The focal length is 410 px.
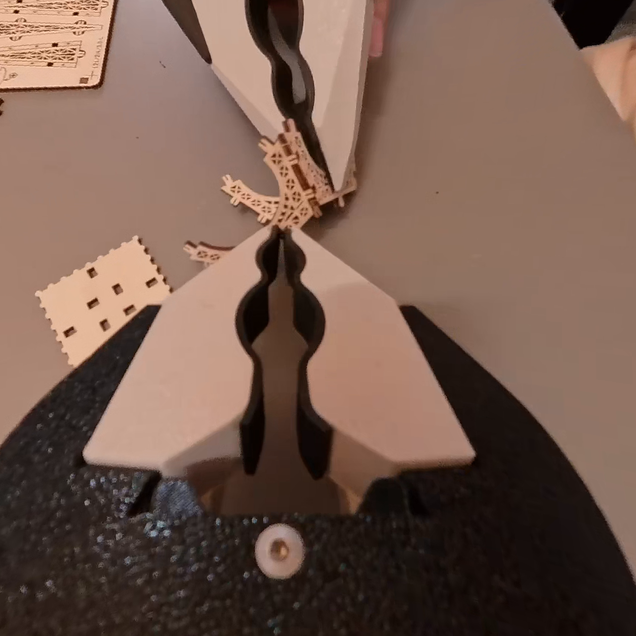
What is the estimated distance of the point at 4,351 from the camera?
15.0cm

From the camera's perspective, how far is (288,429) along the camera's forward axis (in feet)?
0.500

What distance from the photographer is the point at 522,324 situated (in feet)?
0.561

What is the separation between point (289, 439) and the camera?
0.151 meters

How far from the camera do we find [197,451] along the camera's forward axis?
0.067 m

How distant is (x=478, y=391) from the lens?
8.1cm

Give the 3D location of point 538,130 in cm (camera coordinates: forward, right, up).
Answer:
(19.9, 10.6, 9.3)

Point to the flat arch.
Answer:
(260, 203)

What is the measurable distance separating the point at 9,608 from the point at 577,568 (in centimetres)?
6.9

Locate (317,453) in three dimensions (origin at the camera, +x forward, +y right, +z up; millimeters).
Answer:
(78, -1, -24)

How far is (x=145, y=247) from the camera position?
0.541 feet

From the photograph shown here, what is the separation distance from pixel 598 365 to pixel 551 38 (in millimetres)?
179

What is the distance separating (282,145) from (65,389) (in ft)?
0.340

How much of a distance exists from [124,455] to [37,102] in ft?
0.679

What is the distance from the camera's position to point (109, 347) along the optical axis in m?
0.082
